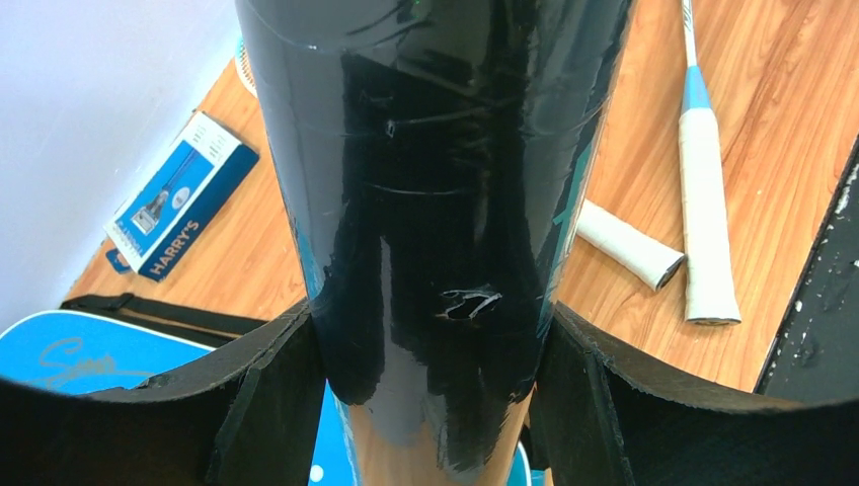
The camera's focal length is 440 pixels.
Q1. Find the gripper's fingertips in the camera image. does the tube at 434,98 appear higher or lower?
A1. Higher.

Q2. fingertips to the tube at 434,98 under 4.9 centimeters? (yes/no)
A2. No.

